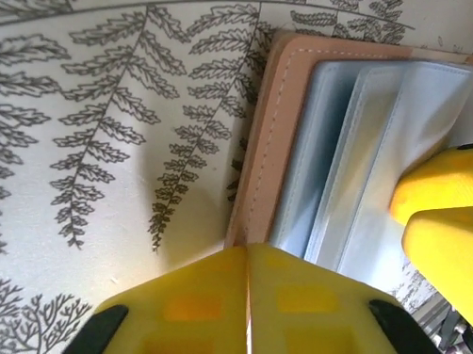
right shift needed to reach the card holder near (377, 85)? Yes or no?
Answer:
Yes
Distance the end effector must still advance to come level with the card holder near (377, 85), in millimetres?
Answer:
30 mm ahead.
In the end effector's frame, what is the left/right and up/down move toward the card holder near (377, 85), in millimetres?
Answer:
Move 37 mm to the right and 38 mm up.
